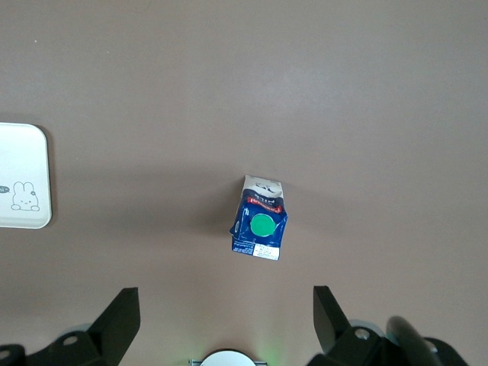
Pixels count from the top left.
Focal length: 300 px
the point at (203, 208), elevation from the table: 0 cm
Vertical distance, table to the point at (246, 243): 20 cm
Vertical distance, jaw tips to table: 46 cm
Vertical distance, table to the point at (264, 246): 20 cm
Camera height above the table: 61 cm
